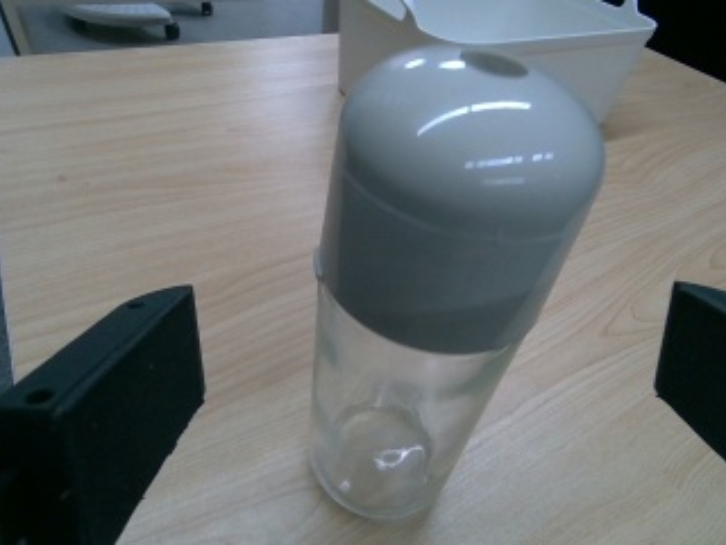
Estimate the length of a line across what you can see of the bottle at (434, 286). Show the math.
Physical size ≈ 5.4 cm
Edge pixels: (323, 232), (527, 331)
Apparent size = √((527 − 323)² + (331 − 232)²) = 227 px
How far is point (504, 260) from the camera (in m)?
0.098
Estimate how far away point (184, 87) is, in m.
0.436
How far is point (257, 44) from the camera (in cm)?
52.6
